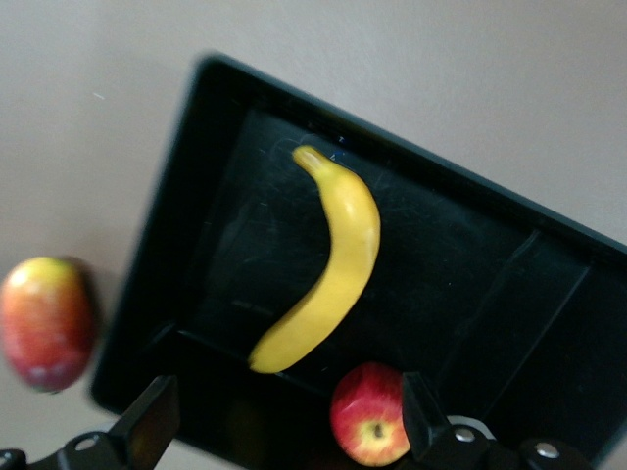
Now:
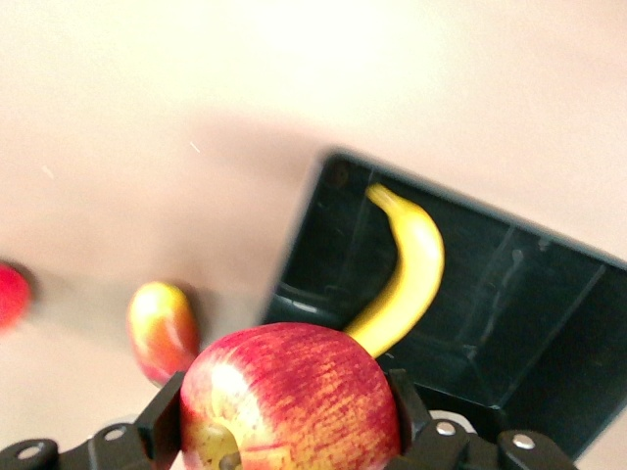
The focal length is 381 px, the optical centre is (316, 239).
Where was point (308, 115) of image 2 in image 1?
hidden
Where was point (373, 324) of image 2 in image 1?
[297, 321]
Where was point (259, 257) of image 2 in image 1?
hidden
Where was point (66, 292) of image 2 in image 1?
out of view
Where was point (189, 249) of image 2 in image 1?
[88, 219]
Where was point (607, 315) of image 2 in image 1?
[590, 325]
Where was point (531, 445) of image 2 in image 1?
on the gripper
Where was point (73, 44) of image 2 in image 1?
out of view
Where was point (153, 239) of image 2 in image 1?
[46, 205]
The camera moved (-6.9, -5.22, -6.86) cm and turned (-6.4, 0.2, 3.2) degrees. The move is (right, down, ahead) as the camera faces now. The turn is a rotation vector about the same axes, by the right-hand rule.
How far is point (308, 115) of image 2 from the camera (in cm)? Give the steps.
In image 1: hidden, so can't triangulate
Estimated depth ≈ 33.5 cm
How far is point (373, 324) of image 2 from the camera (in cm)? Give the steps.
In image 1: (297, 321)
Lens distortion: small
Without the rotation = (297, 321) rotated by (6.4, -0.2, -3.2) degrees = (299, 278)
Shift in x = 299 - 373 = -74 px
Pixels from centre = 299 - 316 = -17 px
Depth = (focal length × move right - pixels from centre × move ahead) / shift = (381 × (-6.9) - (-17) × (-6.86)) / (-74) = (-2628.9 - 116.62) / (-74) = -2745.52 / (-74) = 37.1 cm
